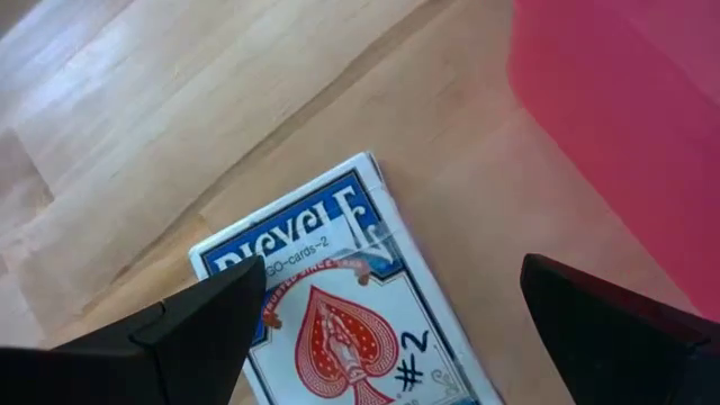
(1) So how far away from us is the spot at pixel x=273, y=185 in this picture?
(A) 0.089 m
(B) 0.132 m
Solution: B
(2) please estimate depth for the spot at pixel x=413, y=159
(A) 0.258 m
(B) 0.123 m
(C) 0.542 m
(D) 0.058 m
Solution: B
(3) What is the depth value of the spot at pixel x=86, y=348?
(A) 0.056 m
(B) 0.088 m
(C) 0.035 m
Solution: A
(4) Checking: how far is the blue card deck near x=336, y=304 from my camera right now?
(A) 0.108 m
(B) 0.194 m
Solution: A
